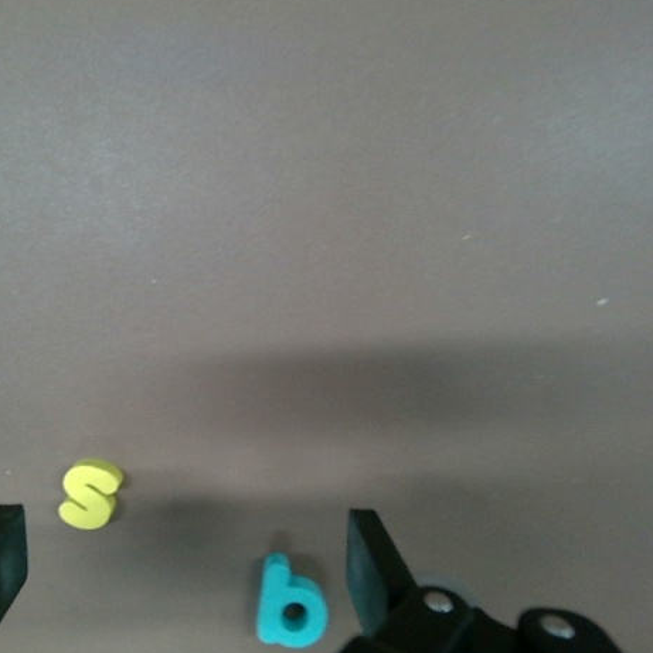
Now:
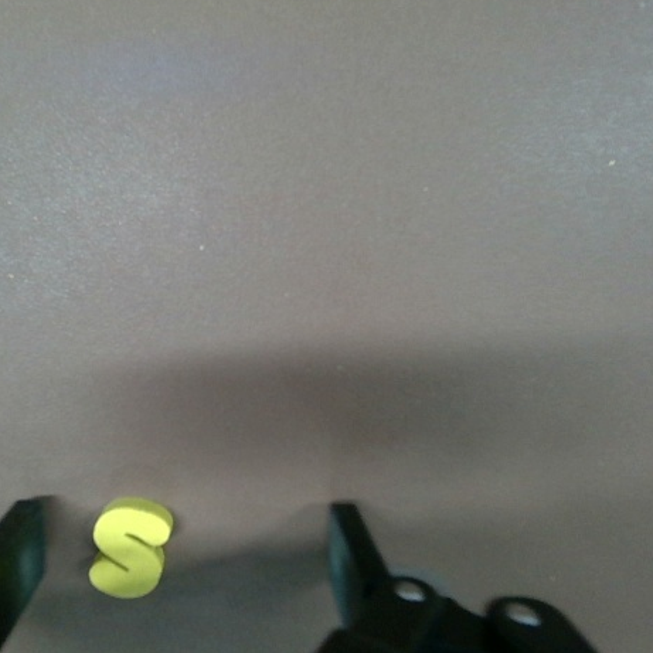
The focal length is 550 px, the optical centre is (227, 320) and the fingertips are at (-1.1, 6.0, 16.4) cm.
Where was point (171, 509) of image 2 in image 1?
[124, 468]
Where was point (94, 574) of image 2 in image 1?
[62, 511]
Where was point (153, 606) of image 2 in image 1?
[109, 537]
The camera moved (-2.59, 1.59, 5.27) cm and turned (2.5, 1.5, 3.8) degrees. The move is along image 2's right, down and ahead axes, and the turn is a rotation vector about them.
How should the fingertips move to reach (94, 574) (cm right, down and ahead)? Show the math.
In image 1: (62, 511)
Lens distortion: small
Without the rotation = (62, 511) rotated by (-2.5, -1.5, -3.8) degrees = (57, 551)
Parallax in x = 57 - 94 = -37 px
Pixels from centre = 57 - 227 = -170 px
Depth = (focal length * move right - pixels from centre * move ahead) / parallax = (550 * (-2.59) - (-170) * 5.27) / (-37) = (-1424.5 - (-895.9)) / (-37) = -528.6 / (-37) = 14.3 cm
Right of the camera = (x - centre x) * depth / focal length = (94 - 227) * 14.3 / 550 = -3.5 cm
Down from the camera = (y - centre y) * depth / focal length = (574 - 320) * 14.3 / 550 = 6.6 cm
From the fingertips = (right, down, depth) - fingertips = (-3.5, 6.6, 14.3) - (-1.1, 6.0, 16.4) = (-2.4, 0.6, -2.1) cm
Between the fingers? maybe
